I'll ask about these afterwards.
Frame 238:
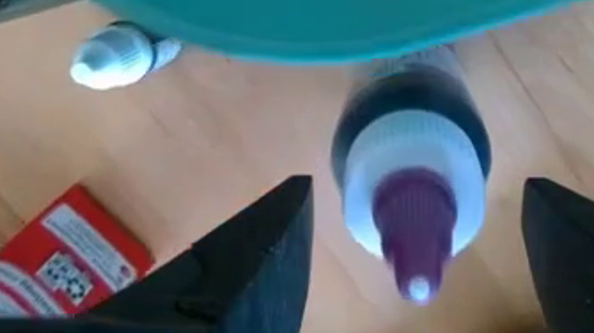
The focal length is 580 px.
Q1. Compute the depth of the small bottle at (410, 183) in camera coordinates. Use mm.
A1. 96

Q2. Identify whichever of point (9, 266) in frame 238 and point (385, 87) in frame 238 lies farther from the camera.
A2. point (9, 266) in frame 238

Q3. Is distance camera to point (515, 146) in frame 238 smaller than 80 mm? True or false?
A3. False

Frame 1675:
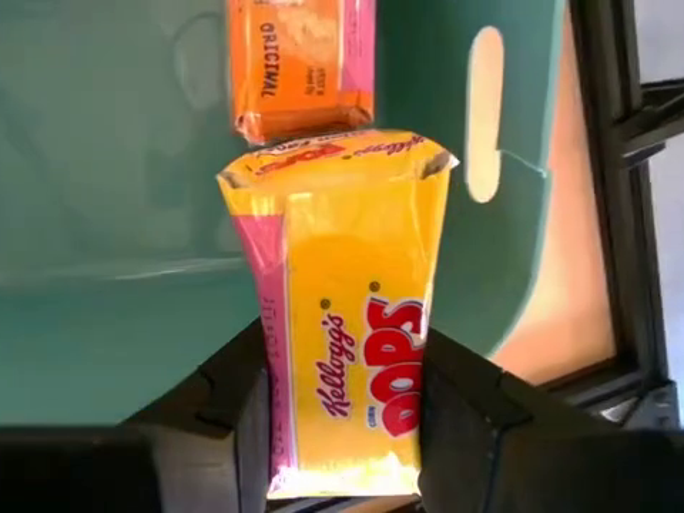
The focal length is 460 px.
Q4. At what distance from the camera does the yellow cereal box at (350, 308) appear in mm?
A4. 77

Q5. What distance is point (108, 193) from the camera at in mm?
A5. 225

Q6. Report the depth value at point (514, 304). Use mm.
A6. 165

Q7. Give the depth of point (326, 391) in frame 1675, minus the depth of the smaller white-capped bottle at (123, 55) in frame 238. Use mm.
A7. -86

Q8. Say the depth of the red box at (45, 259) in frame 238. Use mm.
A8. 192

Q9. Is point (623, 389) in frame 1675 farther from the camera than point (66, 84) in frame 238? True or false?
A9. True

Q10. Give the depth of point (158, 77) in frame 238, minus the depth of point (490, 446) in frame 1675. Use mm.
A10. 139

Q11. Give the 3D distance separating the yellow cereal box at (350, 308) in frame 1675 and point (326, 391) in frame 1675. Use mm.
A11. 16

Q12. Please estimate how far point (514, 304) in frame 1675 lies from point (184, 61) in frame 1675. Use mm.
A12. 185

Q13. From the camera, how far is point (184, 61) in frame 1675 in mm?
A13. 220

